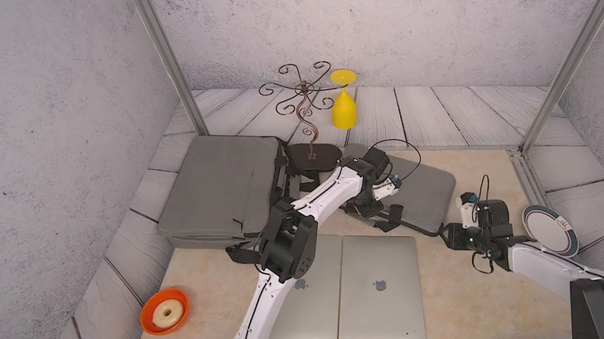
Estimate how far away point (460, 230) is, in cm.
83.3
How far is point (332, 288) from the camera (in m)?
0.885
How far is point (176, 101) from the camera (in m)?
1.049
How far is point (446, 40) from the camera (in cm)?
96.4
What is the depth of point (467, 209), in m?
0.851
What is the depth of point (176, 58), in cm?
99.2
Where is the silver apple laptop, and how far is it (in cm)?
(307, 314), 113.1 cm
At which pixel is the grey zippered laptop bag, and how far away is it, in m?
(225, 190), 1.014 m
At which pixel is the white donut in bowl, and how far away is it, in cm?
(166, 314), 81.7 cm
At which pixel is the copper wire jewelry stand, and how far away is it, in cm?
(311, 156), 118.8 cm
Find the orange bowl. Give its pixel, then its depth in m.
(147, 310), 0.817 m
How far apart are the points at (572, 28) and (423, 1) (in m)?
0.437
